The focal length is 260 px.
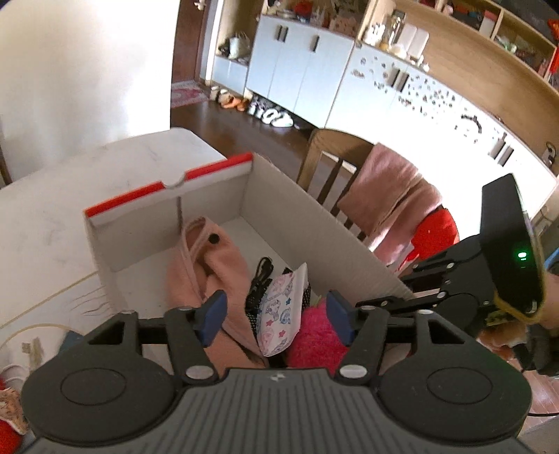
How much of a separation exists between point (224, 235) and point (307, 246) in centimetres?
9.5

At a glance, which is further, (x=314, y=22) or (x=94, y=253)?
(x=314, y=22)

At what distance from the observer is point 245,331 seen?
0.223 meters

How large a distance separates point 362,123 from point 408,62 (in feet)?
1.868

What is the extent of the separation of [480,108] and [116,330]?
70.54 inches

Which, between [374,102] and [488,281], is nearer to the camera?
[488,281]

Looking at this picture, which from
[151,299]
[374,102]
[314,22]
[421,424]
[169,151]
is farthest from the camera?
[314,22]

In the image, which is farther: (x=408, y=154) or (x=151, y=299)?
(x=408, y=154)

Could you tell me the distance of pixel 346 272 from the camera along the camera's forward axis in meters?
0.269

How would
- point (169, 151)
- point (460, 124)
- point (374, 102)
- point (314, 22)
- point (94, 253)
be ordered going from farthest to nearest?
point (314, 22) → point (374, 102) → point (460, 124) → point (169, 151) → point (94, 253)

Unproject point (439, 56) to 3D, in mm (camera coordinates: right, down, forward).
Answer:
(1162, -1268, 1268)

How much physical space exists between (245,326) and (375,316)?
0.158m

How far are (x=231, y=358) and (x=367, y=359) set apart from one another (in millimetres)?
160

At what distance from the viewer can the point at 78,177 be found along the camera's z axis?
0.356 metres

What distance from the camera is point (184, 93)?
2322 millimetres

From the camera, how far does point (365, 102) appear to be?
61.83 inches

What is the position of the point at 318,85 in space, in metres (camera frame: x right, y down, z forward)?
(0.321, -1.133, 1.755)

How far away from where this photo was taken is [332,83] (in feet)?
5.484

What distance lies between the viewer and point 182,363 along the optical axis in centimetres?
6.3

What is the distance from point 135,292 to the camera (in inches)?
10.44

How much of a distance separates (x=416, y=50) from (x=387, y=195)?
1.592m

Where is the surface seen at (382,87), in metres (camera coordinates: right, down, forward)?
(0.701, -0.963, 1.433)

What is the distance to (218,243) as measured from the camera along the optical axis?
0.278 m
